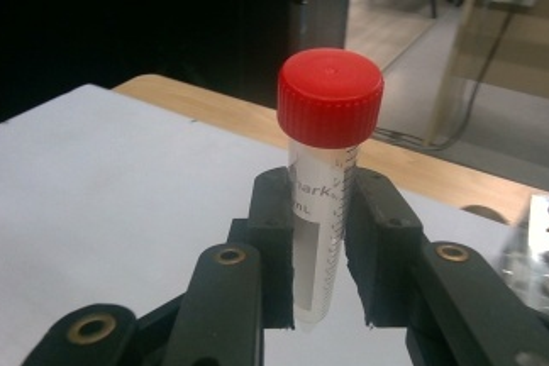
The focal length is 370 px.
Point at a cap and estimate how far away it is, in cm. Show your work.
Location: (329, 77)
Edge pixels: (278, 98), (380, 98)
Apparent span = 380 - 278 = 102 px
Real span ≈ 1.9 cm
Depth = focal length * real span / apparent span = 370 * 1.9 / 102 = 6.9 cm
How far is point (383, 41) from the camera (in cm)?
255.5
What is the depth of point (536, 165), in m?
1.537
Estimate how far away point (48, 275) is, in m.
0.293
